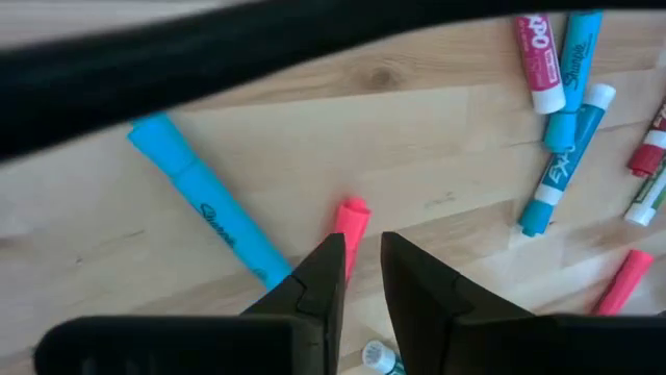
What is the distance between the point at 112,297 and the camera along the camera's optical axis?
165 mm

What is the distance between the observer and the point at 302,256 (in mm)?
201

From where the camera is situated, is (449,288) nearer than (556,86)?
Yes

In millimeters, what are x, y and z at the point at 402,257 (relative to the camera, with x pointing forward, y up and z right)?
(85, -17, 17)

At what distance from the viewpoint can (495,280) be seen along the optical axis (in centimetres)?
28.3

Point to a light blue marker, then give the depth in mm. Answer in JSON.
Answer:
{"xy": [209, 213], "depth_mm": 158}

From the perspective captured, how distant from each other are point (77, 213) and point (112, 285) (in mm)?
40

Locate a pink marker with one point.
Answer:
[351,228]

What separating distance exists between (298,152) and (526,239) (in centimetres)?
21.5

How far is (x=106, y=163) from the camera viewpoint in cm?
14.7

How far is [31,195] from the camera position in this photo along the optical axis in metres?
0.139

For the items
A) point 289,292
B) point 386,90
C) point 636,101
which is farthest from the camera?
point 636,101

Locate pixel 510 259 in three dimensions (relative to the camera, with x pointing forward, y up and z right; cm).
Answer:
(28.2, -5.8, 14.7)

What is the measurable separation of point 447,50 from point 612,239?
289 mm

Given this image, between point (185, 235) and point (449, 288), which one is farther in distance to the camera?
point (185, 235)

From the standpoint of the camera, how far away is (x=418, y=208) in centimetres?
22.5

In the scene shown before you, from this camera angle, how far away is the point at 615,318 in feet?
0.117

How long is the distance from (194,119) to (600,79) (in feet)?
0.960

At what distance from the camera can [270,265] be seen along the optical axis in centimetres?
17.8
